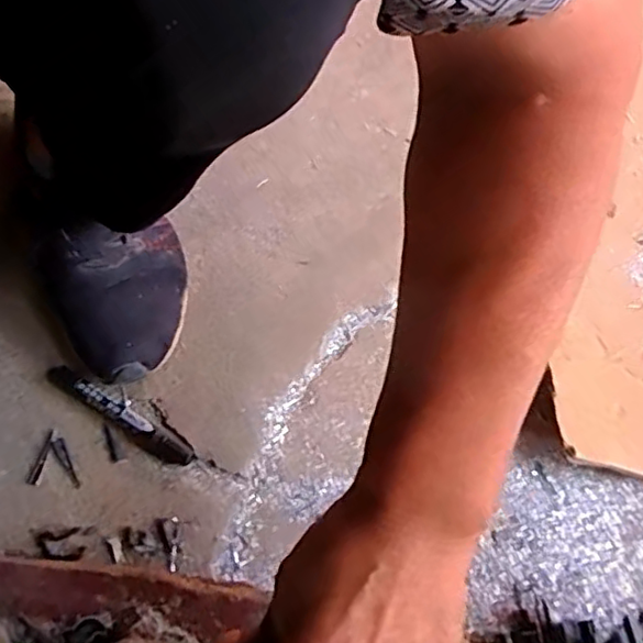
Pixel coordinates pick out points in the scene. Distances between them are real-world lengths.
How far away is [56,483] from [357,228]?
13.07 inches

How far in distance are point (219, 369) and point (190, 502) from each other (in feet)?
0.350

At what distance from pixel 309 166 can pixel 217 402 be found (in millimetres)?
245

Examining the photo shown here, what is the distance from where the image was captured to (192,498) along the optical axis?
1.667 ft

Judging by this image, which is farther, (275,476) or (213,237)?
(213,237)

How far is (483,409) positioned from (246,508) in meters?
0.259

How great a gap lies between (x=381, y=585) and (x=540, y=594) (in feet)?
0.782

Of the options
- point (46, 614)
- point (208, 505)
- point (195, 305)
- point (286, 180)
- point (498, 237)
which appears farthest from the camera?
point (286, 180)

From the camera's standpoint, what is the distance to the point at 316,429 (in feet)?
1.783

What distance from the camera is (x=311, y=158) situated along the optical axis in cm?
64.5

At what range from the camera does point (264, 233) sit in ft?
1.988

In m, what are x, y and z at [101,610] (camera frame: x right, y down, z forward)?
(-0.146, 0.191, 0.447)

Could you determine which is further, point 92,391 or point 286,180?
point 286,180

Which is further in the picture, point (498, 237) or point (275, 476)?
point (275, 476)

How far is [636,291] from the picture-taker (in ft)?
2.003

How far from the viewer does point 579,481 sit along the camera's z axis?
1.775 ft

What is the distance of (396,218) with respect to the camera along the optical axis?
0.627m

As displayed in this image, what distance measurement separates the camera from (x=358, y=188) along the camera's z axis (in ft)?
2.088

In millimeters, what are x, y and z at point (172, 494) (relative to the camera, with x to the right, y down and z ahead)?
(-112, 129, 508)

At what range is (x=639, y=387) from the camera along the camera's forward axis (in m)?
0.566

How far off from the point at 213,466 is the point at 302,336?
0.423 ft

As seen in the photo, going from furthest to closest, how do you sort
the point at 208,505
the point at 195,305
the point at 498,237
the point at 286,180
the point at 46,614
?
the point at 286,180, the point at 195,305, the point at 208,505, the point at 46,614, the point at 498,237

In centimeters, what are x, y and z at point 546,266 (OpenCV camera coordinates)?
(9.6, -2.4, 29.8)
